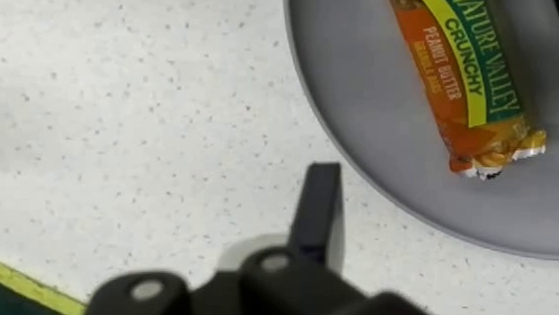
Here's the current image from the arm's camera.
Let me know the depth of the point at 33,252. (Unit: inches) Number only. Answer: 16.7
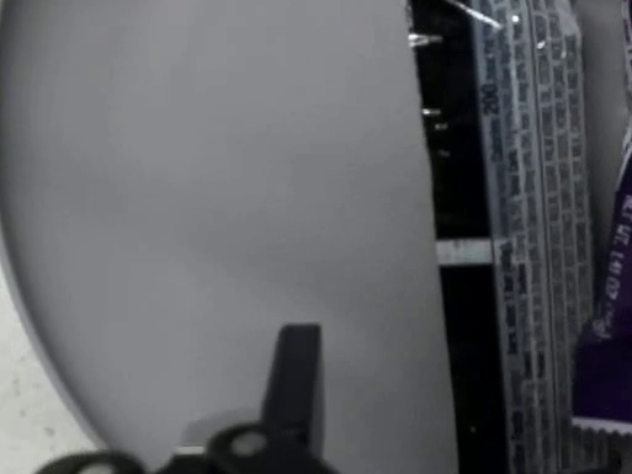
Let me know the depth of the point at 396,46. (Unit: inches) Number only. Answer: 8.7
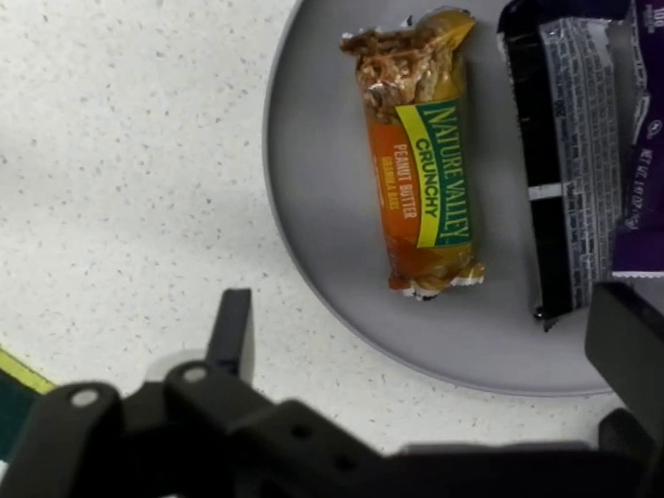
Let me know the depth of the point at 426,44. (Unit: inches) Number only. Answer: 9.6
